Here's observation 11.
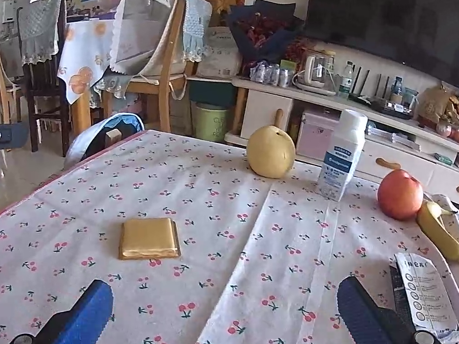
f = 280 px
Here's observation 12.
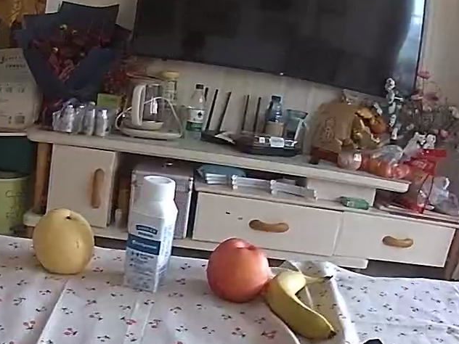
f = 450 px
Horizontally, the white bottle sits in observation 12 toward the left.
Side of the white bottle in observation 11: right.
